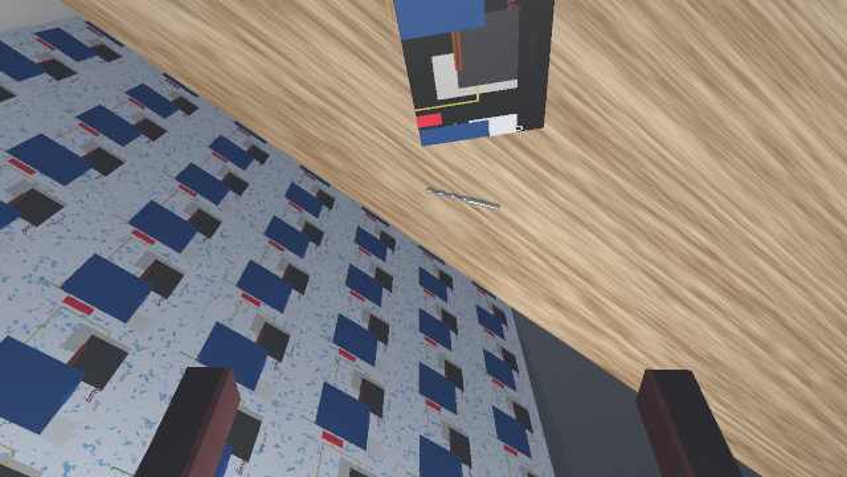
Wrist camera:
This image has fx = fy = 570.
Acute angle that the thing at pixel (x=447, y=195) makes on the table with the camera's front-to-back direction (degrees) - 74 deg
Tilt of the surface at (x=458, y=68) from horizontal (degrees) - 32 deg
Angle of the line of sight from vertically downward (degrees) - 27 deg
